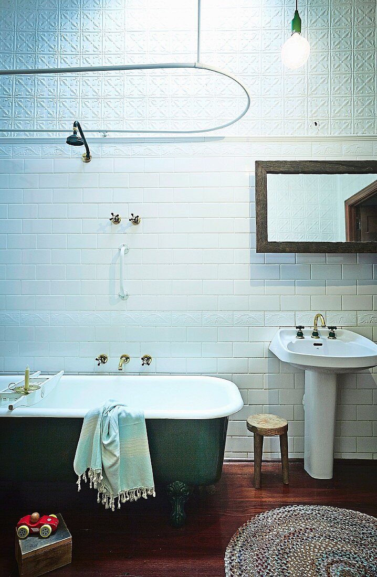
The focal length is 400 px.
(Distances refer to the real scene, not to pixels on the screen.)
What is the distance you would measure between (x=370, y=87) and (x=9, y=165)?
2.81 metres

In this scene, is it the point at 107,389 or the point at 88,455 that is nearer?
the point at 88,455

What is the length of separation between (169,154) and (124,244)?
0.77m

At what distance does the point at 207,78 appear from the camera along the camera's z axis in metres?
3.03

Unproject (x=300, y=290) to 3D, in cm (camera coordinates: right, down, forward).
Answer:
(84, 1, 300)

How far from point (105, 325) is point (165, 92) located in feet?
6.02

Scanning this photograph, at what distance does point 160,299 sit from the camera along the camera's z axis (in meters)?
3.01

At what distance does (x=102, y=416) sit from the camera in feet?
6.86

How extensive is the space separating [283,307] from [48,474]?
191 cm

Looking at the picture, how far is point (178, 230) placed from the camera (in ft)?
9.90

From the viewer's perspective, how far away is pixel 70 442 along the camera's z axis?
2168 mm

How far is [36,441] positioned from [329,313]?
2.15 meters

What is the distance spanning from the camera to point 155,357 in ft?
9.85

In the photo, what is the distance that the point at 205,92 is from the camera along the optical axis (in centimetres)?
304

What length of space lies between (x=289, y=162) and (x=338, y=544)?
2374mm

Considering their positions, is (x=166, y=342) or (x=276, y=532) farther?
(x=166, y=342)

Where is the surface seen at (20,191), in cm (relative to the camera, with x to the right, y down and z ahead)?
(-128, -75, 305)

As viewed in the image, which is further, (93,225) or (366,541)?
(93,225)

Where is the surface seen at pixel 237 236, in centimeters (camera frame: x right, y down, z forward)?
(37, -39, 301)

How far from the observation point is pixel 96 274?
3027 mm

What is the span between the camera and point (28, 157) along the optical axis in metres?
3.06
